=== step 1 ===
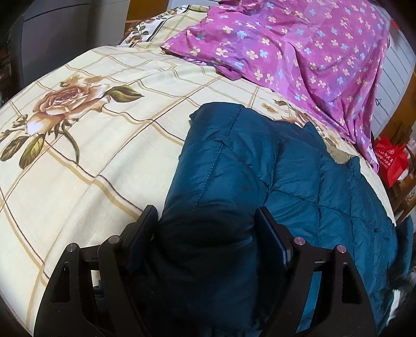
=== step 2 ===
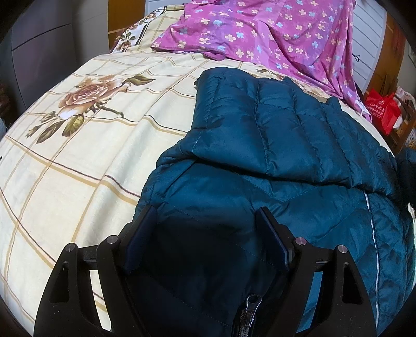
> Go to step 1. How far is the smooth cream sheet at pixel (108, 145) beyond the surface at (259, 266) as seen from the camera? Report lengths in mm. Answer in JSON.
{"result_mm": 65}
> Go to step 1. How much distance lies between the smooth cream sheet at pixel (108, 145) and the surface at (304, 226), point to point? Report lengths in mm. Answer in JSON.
{"result_mm": 201}
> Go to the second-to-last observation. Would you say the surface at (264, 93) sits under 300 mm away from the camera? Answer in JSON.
{"result": false}
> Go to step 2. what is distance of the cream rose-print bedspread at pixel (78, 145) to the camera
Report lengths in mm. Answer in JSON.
{"result_mm": 156}
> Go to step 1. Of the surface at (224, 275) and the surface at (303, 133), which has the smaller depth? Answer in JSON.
{"result": "surface at (224, 275)"}
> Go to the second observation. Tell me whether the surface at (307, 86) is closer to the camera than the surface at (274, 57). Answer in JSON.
{"result": true}
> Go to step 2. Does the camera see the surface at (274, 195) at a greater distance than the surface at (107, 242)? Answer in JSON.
{"result": true}
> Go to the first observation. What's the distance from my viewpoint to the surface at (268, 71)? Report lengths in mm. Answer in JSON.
{"result_mm": 475}
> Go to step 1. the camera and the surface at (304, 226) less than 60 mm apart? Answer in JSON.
{"result": false}
